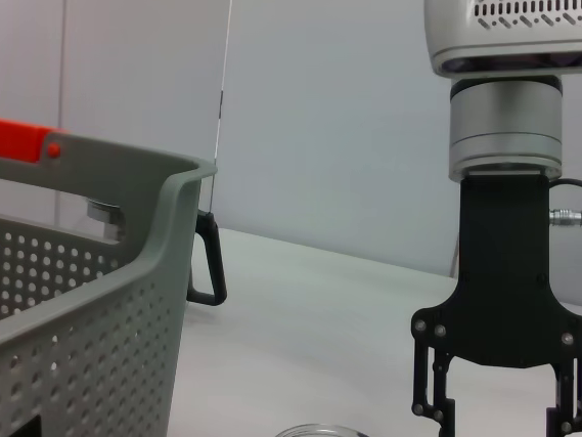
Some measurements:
between point column 288, row 205 and point column 367, row 361 which is further from camera
Point column 288, row 205
Distance of point column 334, row 190 from the lens?
95.0 cm
I want to know how far point column 339, row 75 is from the camera.
91.8 cm
Where along the depth axis is point column 133, row 174, counting from the camera?
38.0 cm
Can you measure point column 168, row 286 to point column 133, row 174?
9.4 cm
